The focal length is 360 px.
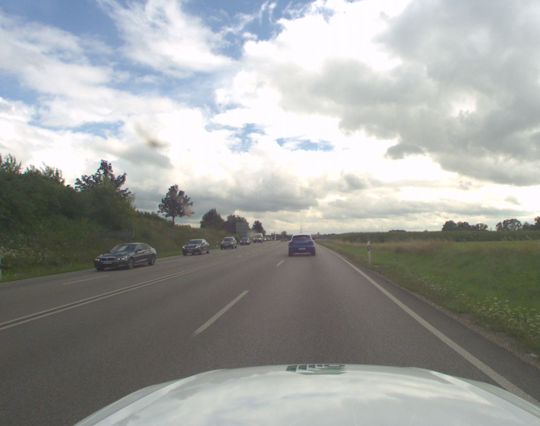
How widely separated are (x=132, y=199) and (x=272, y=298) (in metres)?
33.1

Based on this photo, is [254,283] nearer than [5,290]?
Yes

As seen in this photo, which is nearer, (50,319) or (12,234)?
(50,319)

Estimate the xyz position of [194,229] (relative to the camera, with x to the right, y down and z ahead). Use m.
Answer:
(-13.68, 3.27, 69.84)

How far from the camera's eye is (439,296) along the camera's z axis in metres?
7.44

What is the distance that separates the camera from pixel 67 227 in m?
30.5

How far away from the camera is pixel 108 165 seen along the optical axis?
3993cm

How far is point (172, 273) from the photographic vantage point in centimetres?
1643

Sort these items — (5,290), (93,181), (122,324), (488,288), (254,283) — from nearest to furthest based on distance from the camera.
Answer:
1. (122,324)
2. (488,288)
3. (254,283)
4. (5,290)
5. (93,181)

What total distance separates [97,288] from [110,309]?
4715 mm

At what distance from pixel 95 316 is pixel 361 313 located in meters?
5.21

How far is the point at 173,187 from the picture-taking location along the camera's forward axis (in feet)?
196

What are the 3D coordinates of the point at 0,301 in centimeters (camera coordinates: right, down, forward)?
(-710, 238, 1042)

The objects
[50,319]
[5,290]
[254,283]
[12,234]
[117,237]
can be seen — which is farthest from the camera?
[117,237]

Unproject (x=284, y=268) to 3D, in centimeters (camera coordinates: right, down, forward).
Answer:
(73, 241, 1570)

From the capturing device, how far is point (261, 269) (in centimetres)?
1591

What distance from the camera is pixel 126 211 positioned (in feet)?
124

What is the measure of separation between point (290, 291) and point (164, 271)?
1032 centimetres

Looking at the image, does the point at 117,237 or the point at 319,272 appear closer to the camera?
the point at 319,272

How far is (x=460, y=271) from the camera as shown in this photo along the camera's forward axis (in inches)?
438

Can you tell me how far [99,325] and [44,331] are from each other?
32.9 inches

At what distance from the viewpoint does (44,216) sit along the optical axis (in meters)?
30.5

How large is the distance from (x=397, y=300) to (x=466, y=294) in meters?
1.36
